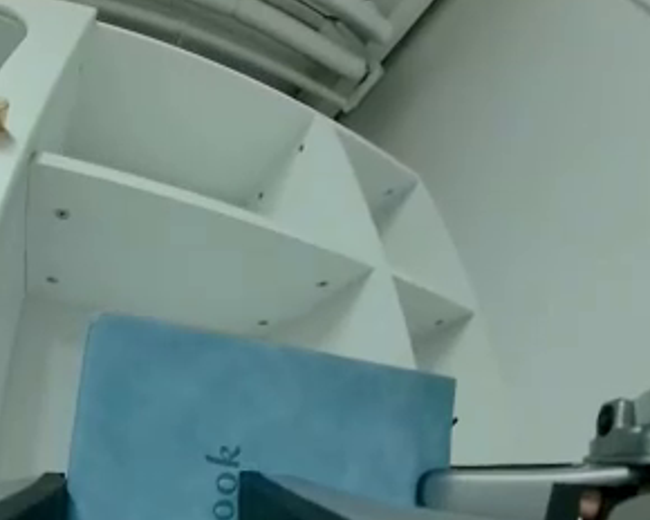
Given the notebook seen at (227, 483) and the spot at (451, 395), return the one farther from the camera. The spot at (451, 395)
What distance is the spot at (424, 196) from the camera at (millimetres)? 779 millimetres
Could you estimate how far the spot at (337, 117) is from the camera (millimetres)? 1597 millimetres
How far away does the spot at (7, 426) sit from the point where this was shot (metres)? 0.229 metres
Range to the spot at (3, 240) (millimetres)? 157 millimetres
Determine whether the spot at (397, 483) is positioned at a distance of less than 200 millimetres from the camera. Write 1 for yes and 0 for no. 1
